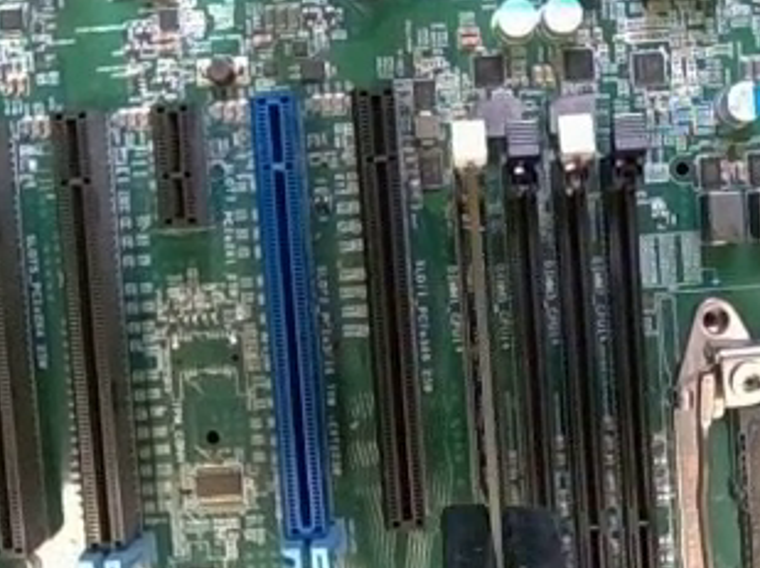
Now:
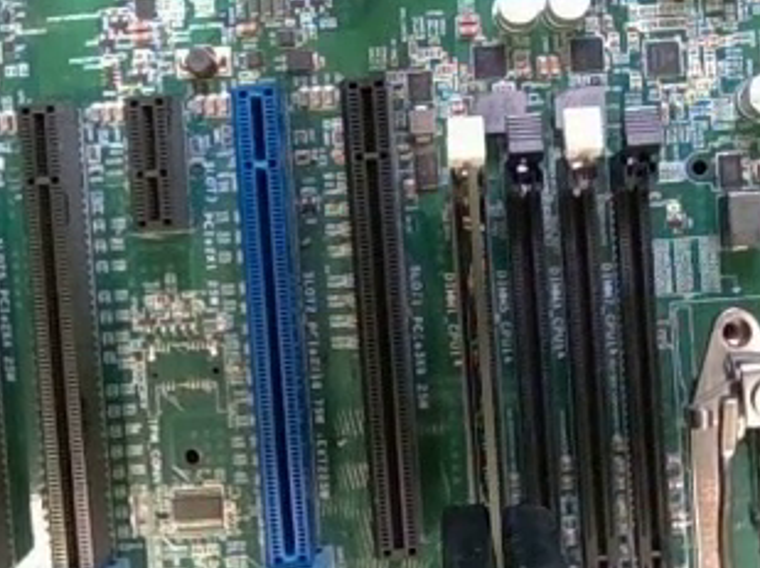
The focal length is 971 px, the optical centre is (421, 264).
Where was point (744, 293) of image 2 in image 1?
[722, 284]
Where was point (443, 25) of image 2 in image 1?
[446, 37]
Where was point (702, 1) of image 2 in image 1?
[684, 15]
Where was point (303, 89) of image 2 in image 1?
[316, 96]
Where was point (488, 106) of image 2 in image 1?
[487, 112]
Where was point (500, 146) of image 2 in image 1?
[499, 149]
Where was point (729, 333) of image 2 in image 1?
[709, 321]
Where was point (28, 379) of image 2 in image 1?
[60, 366]
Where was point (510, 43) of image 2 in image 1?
[507, 53]
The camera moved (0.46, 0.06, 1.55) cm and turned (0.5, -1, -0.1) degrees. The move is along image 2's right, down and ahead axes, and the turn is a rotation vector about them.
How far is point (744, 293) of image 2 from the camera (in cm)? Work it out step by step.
In image 1: (722, 284)
Lens distortion: small
Without the rotation = (722, 284) rotated by (-0.5, 1, 0.1) degrees = (741, 293)
Shift in x = 741 − 744 = -3 px, too small to triangulate
Depth by eye ≈ 18.9 cm
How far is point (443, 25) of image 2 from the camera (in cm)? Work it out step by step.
In image 1: (446, 37)
Lens distortion: small
Without the rotation = (446, 37) rotated by (-0.5, 1, 0.1) degrees = (463, 46)
Shift in y = 46 − 25 = 21 px
Pixels from centre = 46 − 264 = -218 px
Depth = (focal length × move down − pixels from centre × move ahead) / shift = (971 × 0.06 − (-218) × 1.55) / 21 = (58.26 − (-337.9)) / 21 = 396.16 / 21 = 18.9 cm
